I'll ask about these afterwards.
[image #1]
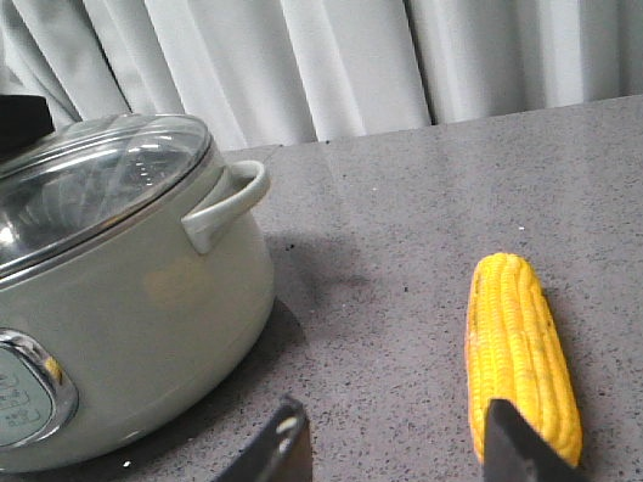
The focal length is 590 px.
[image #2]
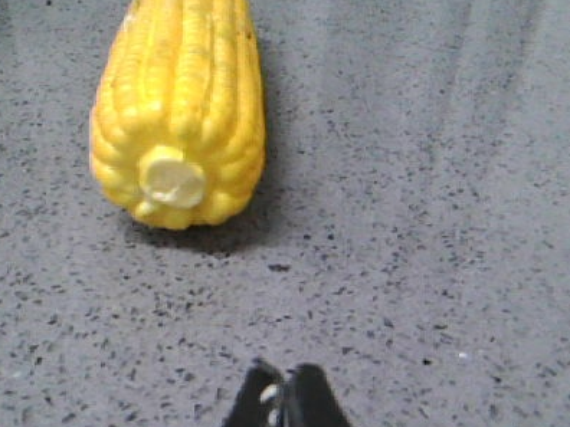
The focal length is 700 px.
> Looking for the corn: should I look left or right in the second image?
left
